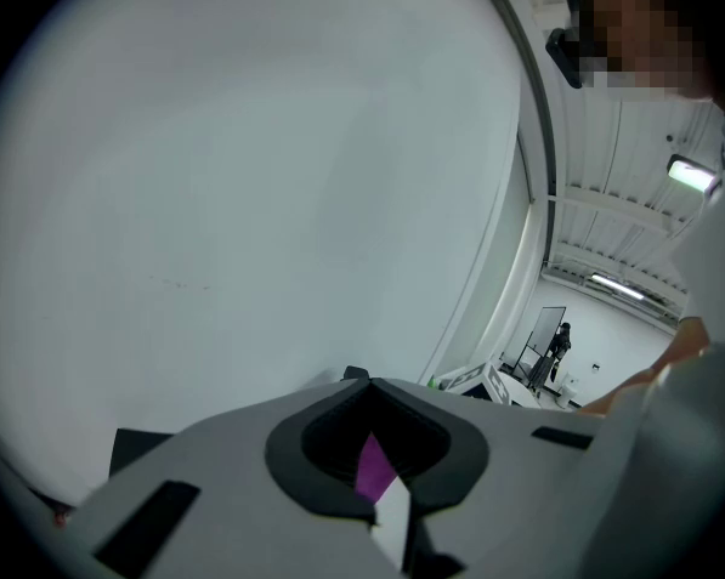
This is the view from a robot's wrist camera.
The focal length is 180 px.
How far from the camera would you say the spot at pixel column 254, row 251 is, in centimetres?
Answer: 19.5 centimetres
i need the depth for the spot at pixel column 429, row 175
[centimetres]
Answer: 31.2 centimetres
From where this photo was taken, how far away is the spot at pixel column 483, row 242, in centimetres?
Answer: 55.3 centimetres
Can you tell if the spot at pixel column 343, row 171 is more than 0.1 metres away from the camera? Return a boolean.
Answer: True
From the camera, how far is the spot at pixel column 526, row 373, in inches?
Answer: 116.5 inches
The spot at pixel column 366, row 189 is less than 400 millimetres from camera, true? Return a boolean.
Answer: True
